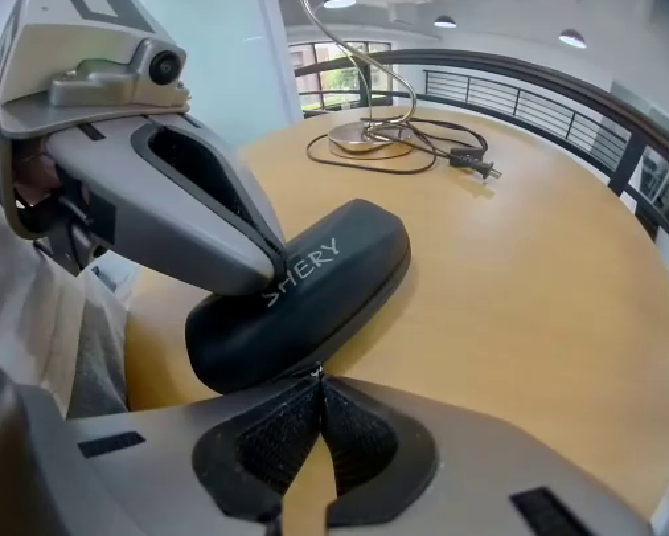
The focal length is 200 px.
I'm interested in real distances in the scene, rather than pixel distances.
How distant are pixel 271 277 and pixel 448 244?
6.31 inches

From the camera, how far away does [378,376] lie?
11.2 centimetres

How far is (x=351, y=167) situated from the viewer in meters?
0.281

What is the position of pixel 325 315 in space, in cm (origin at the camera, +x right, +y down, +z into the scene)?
(-0.4, 2.3, 9.4)

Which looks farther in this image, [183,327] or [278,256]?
[183,327]

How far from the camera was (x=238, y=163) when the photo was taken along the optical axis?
4.03 inches

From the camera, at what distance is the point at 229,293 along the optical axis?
75 mm

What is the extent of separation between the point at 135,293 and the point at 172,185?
0.757 ft

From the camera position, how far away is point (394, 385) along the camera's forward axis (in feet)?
0.352

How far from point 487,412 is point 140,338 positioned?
0.950 feet

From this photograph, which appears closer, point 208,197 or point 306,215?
point 208,197

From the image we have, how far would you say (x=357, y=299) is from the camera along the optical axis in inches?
4.02

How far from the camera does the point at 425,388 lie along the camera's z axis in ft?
0.339

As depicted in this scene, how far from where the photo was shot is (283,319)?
8.6 centimetres

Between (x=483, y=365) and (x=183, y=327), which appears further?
(x=183, y=327)

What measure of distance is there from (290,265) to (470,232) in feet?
0.579

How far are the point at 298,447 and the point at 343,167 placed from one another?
31.8 cm

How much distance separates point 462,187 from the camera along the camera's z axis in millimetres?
226

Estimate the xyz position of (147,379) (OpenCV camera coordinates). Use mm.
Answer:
(-159, 94, 115)

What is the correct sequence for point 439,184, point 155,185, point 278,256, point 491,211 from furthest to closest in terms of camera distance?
point 439,184, point 491,211, point 278,256, point 155,185

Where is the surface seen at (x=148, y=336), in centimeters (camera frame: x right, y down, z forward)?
(-17.8, 6.5, 14.1)

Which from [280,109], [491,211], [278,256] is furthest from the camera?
[280,109]

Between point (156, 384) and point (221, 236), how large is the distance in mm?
158
